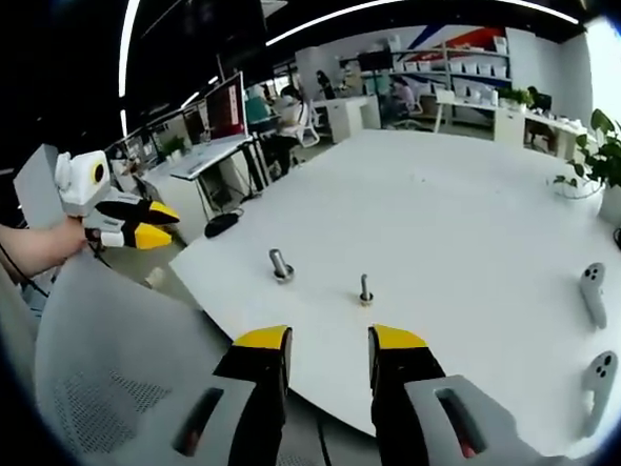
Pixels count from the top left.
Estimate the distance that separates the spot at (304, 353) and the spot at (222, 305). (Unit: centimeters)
18.7 centimeters
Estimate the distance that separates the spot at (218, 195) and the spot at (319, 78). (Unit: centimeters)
419.6 centimeters
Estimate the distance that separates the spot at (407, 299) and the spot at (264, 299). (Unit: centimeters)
23.4 centimeters
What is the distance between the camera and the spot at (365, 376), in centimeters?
22.6 centimeters
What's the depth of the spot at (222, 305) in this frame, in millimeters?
373 millimeters
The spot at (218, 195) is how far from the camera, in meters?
2.789 meters
